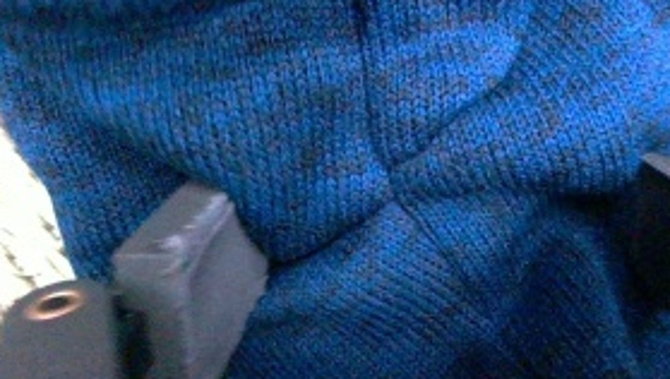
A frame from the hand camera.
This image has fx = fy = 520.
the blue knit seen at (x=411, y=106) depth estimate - 7.8 centimetres
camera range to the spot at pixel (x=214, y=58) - 7.9 centimetres
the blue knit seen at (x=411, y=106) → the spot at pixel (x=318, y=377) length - 4.5 centimetres
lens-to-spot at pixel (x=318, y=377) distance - 8.5 centimetres
